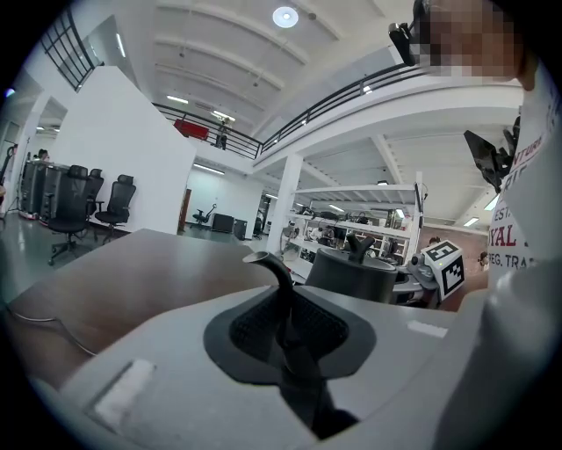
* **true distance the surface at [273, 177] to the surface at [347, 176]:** 2.66 m
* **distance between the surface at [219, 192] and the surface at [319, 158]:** 3.73 m
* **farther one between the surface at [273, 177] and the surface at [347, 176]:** the surface at [273, 177]
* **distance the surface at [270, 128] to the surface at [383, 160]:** 5.71 m
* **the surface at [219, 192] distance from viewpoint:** 4.71 m
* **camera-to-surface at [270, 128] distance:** 5.84 m
